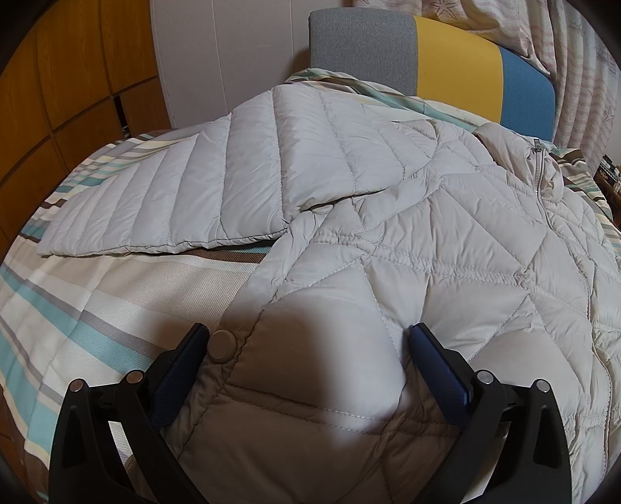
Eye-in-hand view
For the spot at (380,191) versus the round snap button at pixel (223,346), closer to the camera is the round snap button at pixel (223,346).
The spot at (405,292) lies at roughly 11.0cm from the camera.
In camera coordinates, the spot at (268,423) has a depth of 7.5cm.
